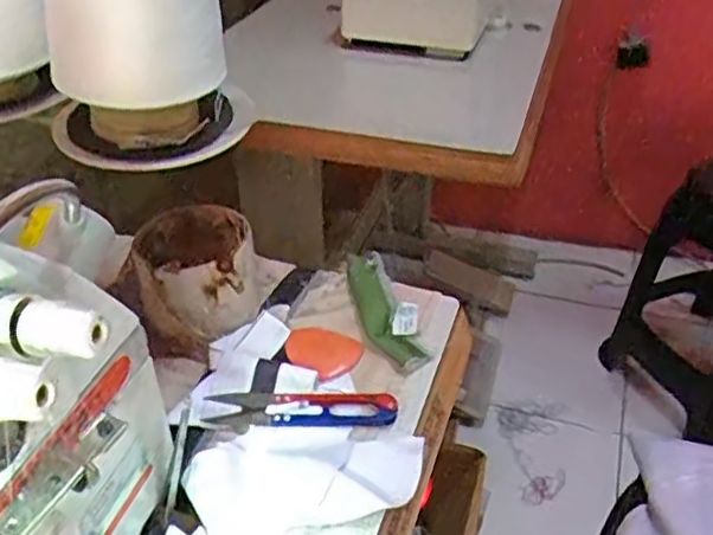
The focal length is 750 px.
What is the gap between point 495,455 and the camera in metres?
1.427

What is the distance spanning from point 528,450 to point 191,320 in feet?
3.534

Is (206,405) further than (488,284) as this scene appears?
No

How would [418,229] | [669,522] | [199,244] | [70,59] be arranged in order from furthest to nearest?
1. [418,229]
2. [669,522]
3. [199,244]
4. [70,59]

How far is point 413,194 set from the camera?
67.26 inches

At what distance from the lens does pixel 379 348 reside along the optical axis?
510 mm

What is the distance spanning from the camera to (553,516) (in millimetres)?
1322

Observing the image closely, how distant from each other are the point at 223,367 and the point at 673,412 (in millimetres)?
1351

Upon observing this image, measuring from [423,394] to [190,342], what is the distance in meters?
0.164

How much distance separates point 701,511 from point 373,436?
0.431 m

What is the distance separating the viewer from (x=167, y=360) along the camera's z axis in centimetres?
51.7

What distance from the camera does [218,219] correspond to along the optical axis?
549mm

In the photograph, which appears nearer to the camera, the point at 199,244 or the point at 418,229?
the point at 199,244

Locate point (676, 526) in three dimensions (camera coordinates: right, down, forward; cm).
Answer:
(30.1, 24.3, 70.3)

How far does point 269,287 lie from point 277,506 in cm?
21.1

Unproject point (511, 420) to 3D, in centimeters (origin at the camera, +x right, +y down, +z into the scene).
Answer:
(31.1, 30.9, 150.5)

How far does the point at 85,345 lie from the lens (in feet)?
0.810

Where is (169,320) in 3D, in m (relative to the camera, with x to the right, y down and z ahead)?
(-0.128, 0.036, 0.511)

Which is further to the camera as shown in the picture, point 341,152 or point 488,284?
point 488,284

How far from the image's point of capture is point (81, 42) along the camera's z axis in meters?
0.416

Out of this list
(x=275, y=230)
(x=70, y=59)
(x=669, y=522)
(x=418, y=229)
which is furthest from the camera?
(x=418, y=229)

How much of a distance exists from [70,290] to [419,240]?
1.562 metres

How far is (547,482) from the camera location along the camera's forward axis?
4.491 feet
